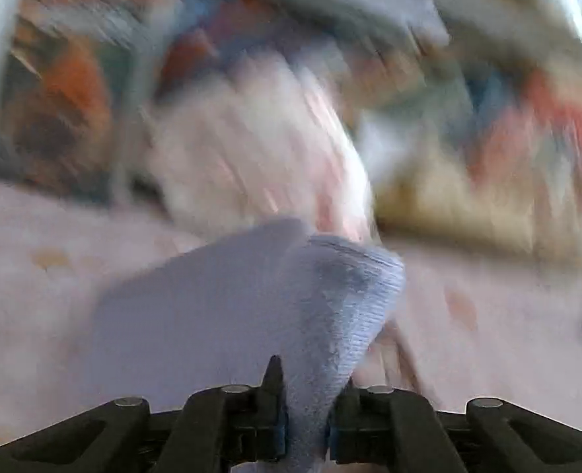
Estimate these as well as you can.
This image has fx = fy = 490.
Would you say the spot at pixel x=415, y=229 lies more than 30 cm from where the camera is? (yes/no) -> Yes
